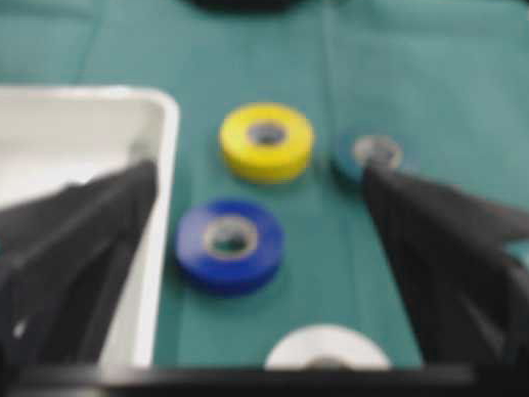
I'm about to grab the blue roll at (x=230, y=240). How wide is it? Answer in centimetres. 7.1
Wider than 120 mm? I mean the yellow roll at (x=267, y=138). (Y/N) N
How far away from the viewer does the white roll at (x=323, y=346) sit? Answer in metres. 0.382
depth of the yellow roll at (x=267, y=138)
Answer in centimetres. 52.8
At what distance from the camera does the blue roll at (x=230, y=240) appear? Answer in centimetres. 46.3
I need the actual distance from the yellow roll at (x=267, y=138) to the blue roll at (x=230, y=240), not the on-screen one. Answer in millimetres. 103
